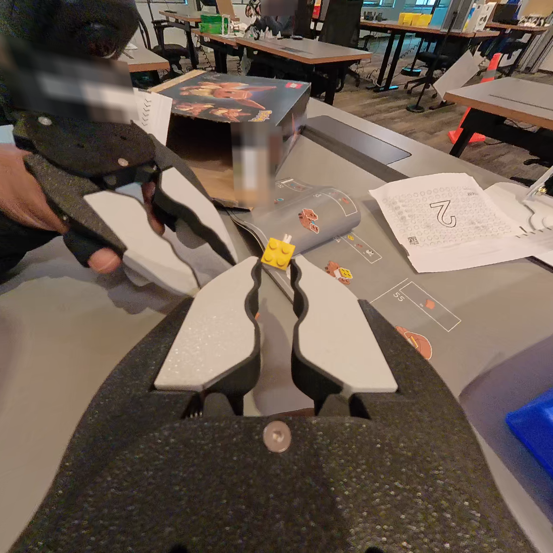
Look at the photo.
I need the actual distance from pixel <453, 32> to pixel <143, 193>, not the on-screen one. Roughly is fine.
428 cm
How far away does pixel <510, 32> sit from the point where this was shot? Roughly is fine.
357 cm
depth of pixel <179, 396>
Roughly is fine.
6 cm
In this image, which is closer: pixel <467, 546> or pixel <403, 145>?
Pixel <467, 546>
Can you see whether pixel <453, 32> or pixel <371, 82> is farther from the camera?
Pixel <371, 82>
